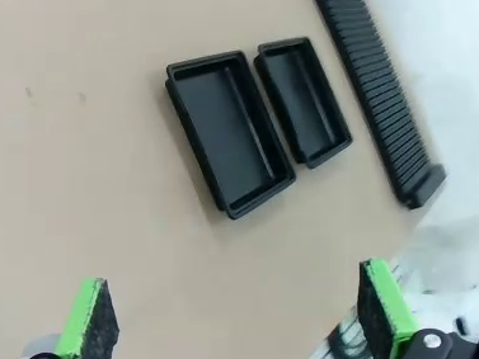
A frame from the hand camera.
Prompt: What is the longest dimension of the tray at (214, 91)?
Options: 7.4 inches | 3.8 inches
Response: 7.4 inches

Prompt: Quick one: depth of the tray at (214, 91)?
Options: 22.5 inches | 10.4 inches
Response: 22.5 inches

